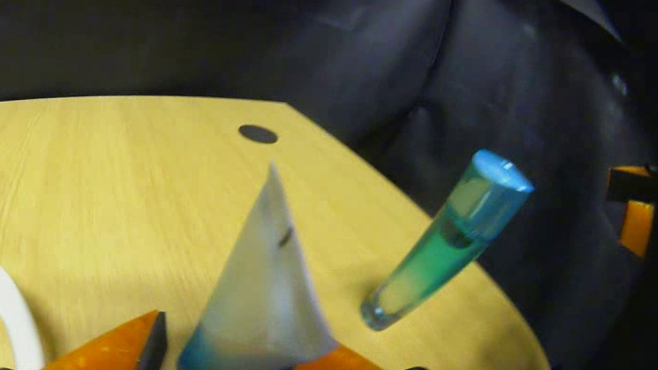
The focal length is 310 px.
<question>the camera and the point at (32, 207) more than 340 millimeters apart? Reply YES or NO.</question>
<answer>NO</answer>
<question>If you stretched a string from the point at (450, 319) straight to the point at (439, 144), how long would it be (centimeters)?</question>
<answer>54.4 centimeters</answer>
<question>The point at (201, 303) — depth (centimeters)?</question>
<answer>15.0 centimeters</answer>
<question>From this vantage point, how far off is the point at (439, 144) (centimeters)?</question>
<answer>70.4 centimeters</answer>
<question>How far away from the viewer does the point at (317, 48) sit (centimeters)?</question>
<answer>52.6 centimeters</answer>
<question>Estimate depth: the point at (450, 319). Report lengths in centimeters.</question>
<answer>23.9 centimeters</answer>
